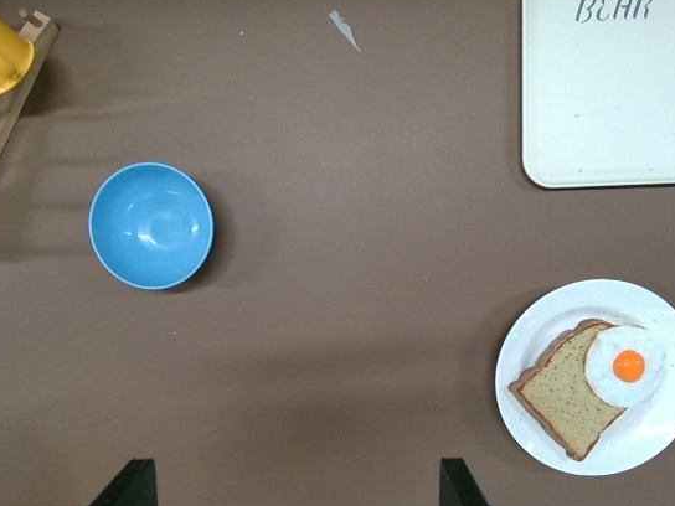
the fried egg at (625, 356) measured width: 3.2 inches
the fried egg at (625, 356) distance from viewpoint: 20.4 inches
